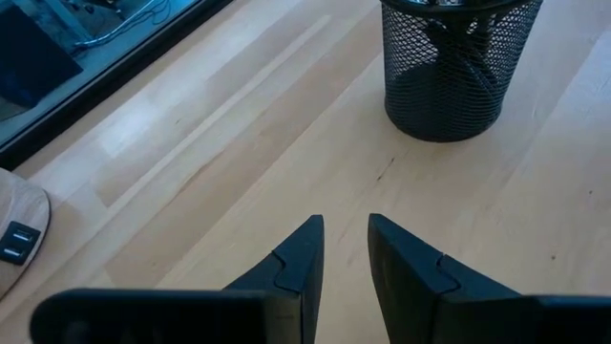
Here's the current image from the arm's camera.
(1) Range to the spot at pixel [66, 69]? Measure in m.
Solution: Approx. 2.523 m
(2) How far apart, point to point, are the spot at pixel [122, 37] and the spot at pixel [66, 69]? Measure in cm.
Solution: Approx. 52.2 cm
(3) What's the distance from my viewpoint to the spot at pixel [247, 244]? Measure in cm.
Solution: Approx. 20.5 cm
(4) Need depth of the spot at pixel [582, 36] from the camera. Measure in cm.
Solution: Approx. 23.8 cm
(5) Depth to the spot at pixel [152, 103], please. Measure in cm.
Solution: Approx. 32.3 cm
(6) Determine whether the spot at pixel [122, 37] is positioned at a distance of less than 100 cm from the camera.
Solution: No
